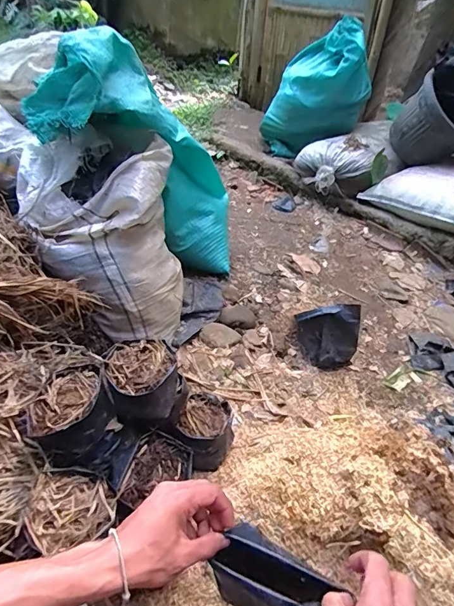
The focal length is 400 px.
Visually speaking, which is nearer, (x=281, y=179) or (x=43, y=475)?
(x=43, y=475)

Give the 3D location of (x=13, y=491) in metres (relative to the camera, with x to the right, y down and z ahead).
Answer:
(-0.322, 0.283, 0.607)

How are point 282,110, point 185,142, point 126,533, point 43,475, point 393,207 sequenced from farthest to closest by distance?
point 282,110 → point 393,207 → point 185,142 → point 43,475 → point 126,533

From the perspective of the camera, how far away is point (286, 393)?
0.908 metres

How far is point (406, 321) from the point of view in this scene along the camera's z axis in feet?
3.880

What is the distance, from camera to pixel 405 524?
564 mm

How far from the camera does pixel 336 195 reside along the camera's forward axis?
5.337ft

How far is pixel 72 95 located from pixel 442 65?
1.307 meters

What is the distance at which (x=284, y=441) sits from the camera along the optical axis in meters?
0.736

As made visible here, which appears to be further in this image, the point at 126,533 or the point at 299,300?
the point at 299,300

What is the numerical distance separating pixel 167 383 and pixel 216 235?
632mm

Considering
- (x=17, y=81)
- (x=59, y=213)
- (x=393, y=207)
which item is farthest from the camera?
(x=393, y=207)

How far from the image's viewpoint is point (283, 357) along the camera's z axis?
101.2 cm

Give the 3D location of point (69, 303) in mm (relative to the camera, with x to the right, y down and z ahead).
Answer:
(-301, 1, 761)

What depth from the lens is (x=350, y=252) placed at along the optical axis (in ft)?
4.839

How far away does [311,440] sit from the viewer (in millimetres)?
719

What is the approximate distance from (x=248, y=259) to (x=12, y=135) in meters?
0.756

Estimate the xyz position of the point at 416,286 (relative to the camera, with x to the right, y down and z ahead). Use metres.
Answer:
(0.621, -0.054, 1.311)

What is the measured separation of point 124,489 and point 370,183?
1.421 m

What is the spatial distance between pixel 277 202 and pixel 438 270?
0.690 m

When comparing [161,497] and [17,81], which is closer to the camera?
[161,497]

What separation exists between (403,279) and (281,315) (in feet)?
1.609

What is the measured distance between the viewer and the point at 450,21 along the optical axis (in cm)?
171.5
